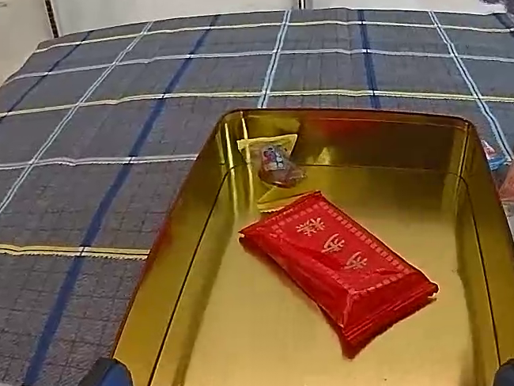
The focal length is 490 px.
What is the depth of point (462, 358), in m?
0.238
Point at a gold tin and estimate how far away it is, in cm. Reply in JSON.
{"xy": [160, 246], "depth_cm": 23.8}
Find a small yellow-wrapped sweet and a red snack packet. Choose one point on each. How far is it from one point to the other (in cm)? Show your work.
Small yellow-wrapped sweet: at (276, 163), depth: about 31.7 cm
Red snack packet: at (339, 268), depth: about 26.7 cm
Difference across the image: about 7.5 cm
Depth difference = 31.7 - 26.7 = 5.0 cm
Distance = sqrt(difference across the image^2 + depth difference^2) = sqrt(7.5^2 + 5.0^2) = 9.0 cm
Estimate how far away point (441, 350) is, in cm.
24.2
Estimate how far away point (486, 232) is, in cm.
27.0
